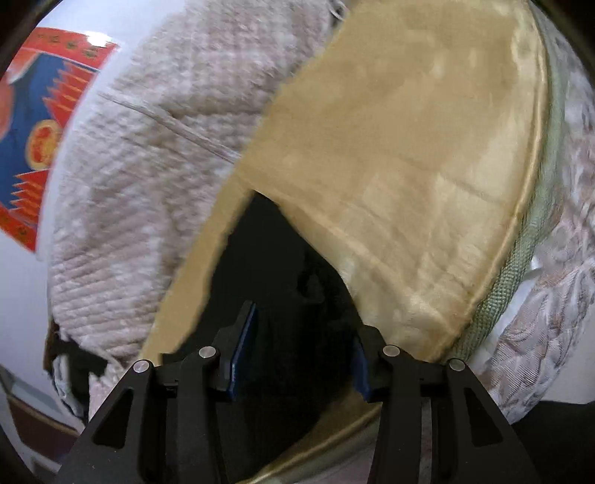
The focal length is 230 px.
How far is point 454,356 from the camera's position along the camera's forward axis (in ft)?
0.208

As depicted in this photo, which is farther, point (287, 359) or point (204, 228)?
point (204, 228)

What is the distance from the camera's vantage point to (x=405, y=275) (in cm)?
8.7

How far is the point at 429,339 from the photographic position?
0.070 metres

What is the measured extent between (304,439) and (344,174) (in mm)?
158

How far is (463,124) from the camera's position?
0.258 feet

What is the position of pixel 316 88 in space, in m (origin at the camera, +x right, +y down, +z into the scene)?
(0.026, -0.211, 0.245)

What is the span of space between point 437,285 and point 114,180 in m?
0.541

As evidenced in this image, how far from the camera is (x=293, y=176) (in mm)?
189

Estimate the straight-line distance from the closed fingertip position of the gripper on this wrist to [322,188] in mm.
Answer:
81

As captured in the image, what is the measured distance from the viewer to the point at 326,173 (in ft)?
0.502

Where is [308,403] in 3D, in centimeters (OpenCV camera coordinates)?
(0.6, 7.9, 9.7)

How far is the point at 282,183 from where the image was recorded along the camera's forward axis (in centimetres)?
20.0

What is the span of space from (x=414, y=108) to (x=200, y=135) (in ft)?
1.421

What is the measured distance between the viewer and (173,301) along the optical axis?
395mm

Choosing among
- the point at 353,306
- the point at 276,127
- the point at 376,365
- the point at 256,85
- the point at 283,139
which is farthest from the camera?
the point at 256,85

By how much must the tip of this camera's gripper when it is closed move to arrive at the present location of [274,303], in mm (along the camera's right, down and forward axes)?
(-14, -3, 7)

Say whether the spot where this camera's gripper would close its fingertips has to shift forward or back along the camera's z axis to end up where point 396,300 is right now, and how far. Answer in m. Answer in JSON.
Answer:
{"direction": "back", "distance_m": 0.042}

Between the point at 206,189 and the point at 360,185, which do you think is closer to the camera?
the point at 360,185

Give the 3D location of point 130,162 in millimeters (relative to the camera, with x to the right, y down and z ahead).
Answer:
(-344, -180, 357)

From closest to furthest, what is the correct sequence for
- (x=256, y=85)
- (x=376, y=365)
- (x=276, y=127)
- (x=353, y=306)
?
(x=376, y=365) → (x=353, y=306) → (x=276, y=127) → (x=256, y=85)

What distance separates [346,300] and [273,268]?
0.211 ft

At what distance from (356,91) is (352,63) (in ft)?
0.274

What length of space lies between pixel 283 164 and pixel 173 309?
1.094ft

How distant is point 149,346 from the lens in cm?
45.2

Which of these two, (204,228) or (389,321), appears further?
(204,228)

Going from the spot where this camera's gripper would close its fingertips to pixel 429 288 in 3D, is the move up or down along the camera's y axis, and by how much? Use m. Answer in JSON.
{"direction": "up", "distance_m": 0.021}
